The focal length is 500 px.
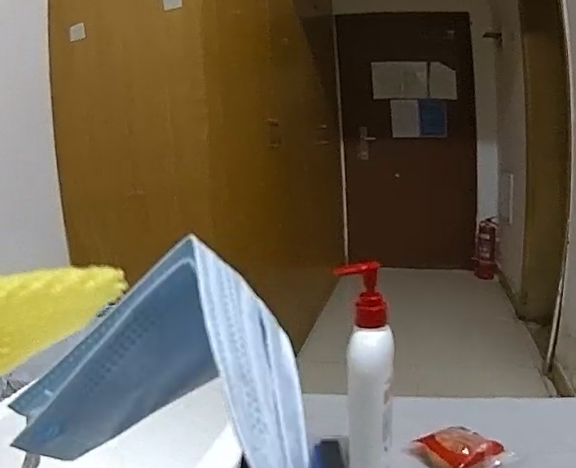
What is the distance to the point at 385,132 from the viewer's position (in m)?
3.800

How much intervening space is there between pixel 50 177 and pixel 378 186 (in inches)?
108.94

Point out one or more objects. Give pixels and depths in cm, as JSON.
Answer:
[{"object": "mask", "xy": [200, 373], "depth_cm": 15.2}]

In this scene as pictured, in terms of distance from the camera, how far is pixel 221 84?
1551 millimetres

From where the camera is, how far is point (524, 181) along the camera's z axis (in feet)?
8.854

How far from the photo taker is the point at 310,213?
2.850 meters

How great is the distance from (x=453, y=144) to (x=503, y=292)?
119.1 centimetres

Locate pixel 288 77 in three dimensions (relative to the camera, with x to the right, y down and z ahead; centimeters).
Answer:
(0.4, -77.2, 237.8)

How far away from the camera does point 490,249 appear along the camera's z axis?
355.5 centimetres

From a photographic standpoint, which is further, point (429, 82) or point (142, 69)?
point (429, 82)

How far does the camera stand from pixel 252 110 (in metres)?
1.860

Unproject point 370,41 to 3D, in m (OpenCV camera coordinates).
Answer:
(0.630, -1.526, 3.694)

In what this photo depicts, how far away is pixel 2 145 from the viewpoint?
1.351 m

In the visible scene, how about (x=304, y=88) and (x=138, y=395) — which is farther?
(x=304, y=88)

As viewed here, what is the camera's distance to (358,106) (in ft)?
12.514

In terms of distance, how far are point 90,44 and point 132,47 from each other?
0.167 meters

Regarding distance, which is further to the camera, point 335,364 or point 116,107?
point 335,364

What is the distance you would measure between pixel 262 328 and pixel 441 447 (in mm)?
383
